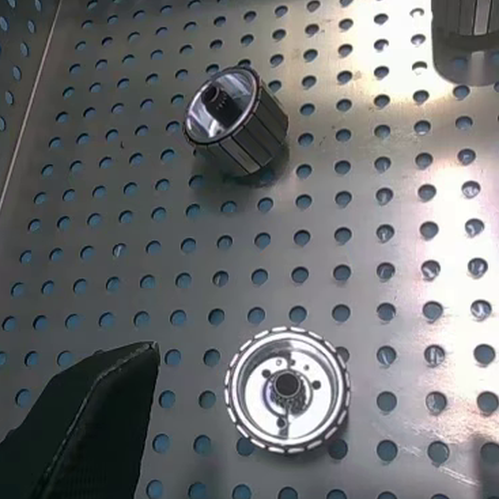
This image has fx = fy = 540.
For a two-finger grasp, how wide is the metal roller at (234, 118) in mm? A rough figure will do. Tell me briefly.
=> Roughly 35 mm.
